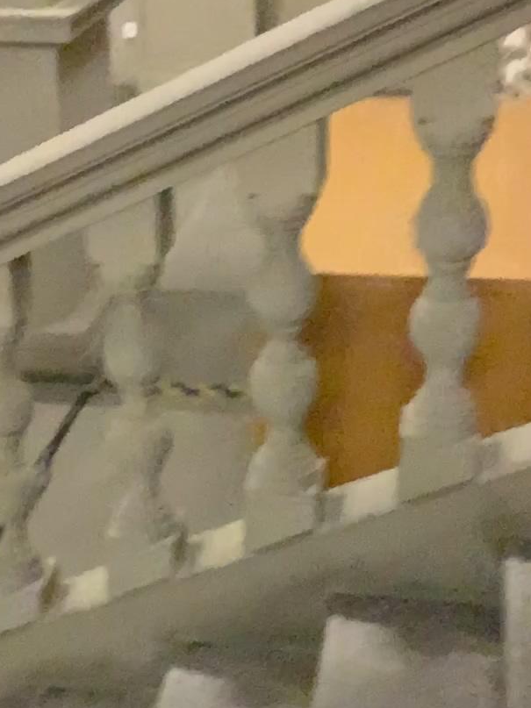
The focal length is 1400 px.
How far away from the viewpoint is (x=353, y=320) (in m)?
2.58

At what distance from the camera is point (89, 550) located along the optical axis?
8.81ft

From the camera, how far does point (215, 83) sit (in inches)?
87.7

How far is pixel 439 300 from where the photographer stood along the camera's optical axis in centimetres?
236

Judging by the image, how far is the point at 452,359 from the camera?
242 cm

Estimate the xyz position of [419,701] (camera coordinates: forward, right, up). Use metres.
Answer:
(2.27, 0.25, -0.56)

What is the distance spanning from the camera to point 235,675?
2585 mm

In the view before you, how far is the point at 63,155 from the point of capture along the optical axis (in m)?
2.31

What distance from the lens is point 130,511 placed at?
105 inches

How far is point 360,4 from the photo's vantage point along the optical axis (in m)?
2.14

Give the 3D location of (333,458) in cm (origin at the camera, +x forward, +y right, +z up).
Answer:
(255, 12, -19)
